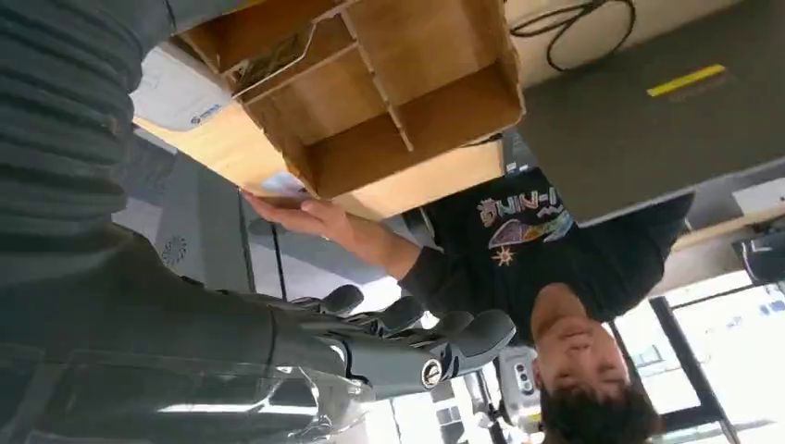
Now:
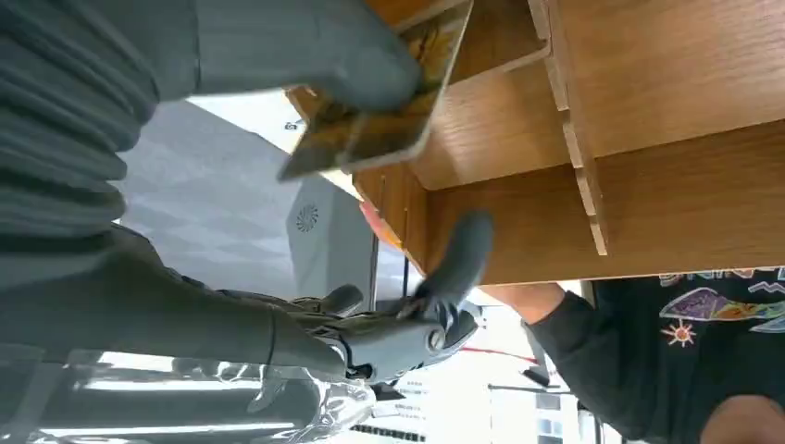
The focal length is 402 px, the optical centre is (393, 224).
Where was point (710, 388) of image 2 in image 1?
[529, 287]
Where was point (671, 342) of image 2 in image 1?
[500, 264]
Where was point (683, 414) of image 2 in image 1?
[518, 311]
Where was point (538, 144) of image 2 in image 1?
[367, 101]
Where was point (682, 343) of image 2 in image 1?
[507, 263]
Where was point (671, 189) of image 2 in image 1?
[438, 113]
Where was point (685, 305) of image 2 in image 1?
[502, 235]
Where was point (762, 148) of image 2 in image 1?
[471, 86]
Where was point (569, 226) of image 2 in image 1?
[394, 144]
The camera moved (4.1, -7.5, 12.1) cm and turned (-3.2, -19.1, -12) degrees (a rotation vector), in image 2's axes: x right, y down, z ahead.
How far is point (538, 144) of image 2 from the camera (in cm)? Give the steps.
Match in image 1: (367, 101)
Lens distortion: small
Without the rotation = (367, 101) rotated by (3.2, 19.1, 12) degrees = (535, 81)
Parallax in y = 81 − 144 = -63 px
Pixels from centre = 81 − 224 = -143 px
Depth = (focal length × move down − pixels from centre × move ahead) ÷ parallax = (402 × (-7.5) − (-143) × 12.1) ÷ (-63) = (-3015 − (-1730.3)) ÷ (-63) = -1284.7 ÷ (-63) = 20.4 cm
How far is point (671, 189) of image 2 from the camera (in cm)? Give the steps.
Match in image 1: (438, 113)
Lens distortion: small
Without the rotation = (438, 113) rotated by (3.2, 19.1, 12) degrees = (615, 103)
Parallax in y = 103 − 189 = -86 px
Pixels from centre = 103 − 224 = -121 px
Depth = (focal length × move down − pixels from centre × move ahead) ÷ parallax = (402 × (-7.5) − (-121) × 12.1) ÷ (-86) = (-3015 − (-1464.1)) ÷ (-86) = -1550.9 ÷ (-86) = 18.0 cm
